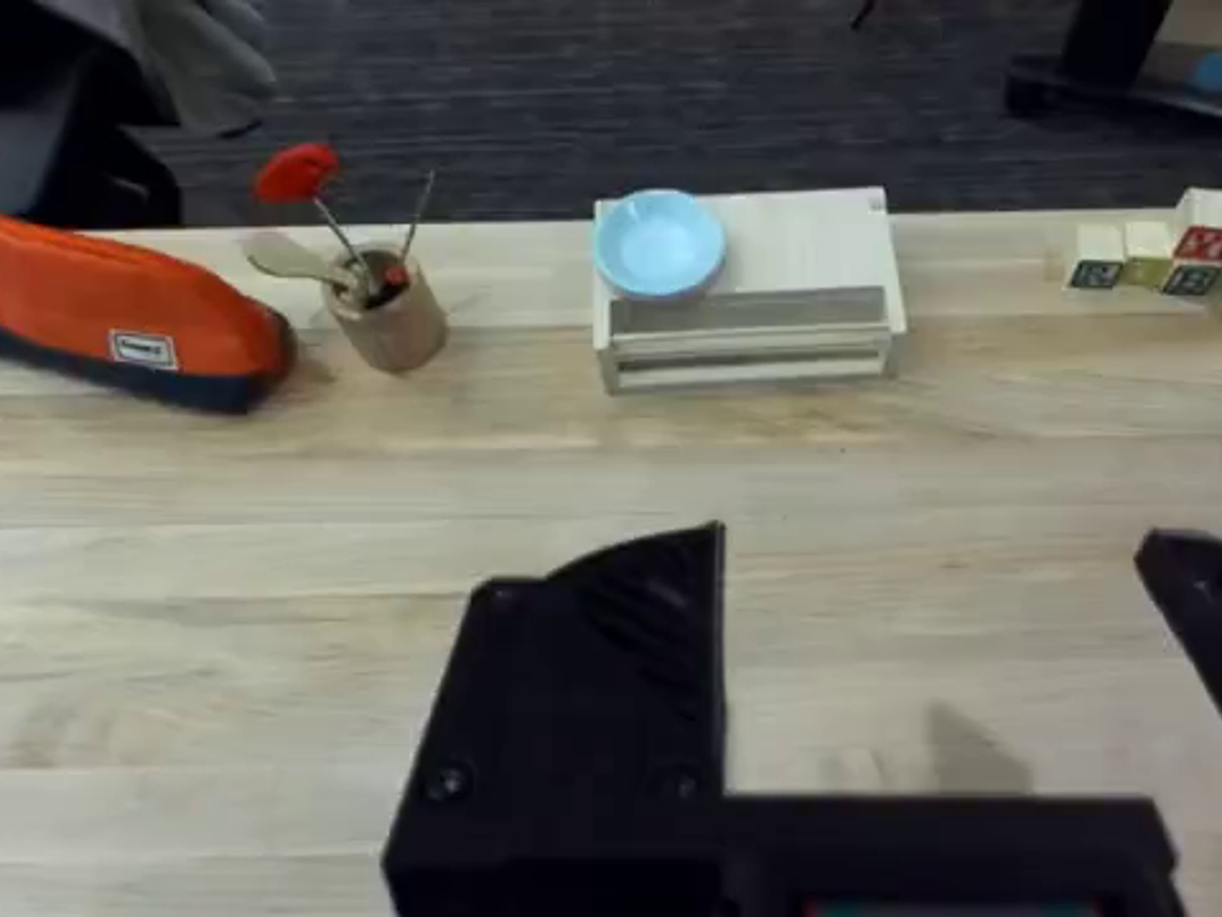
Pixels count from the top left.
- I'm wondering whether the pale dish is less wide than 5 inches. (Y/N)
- Y
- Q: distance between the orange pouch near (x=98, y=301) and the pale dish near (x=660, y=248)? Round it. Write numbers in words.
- Thirteen inches
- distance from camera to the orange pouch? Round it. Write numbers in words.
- Twenty-one inches
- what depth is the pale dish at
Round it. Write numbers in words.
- Twenty-two inches
